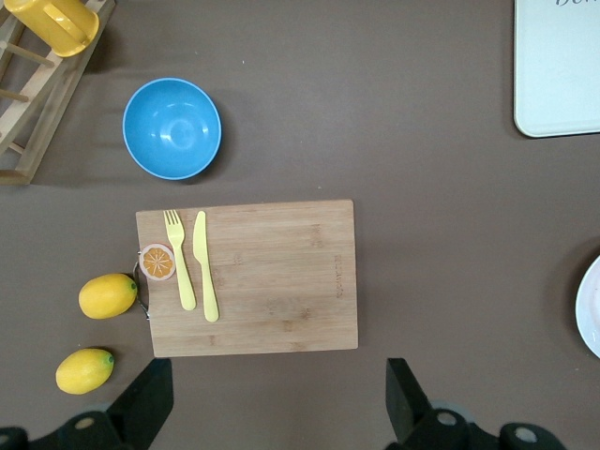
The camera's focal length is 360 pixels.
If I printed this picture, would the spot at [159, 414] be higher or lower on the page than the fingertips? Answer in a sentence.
The spot at [159, 414] is lower in the picture.
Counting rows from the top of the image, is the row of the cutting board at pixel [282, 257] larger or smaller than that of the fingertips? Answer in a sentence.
The row number is smaller for the cutting board at pixel [282, 257].
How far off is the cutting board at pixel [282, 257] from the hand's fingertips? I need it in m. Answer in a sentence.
Distance from the claw tips to the cutting board at pixel [282, 257] is estimated at 0.394m.
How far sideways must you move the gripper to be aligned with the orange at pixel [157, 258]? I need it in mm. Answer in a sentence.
Measured sideways from the fingers, the position of the orange at pixel [157, 258] is 215mm left.
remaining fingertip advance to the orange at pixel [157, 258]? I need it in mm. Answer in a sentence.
Along where the gripper points, the separation between its tips and the orange at pixel [157, 258] is 392mm.
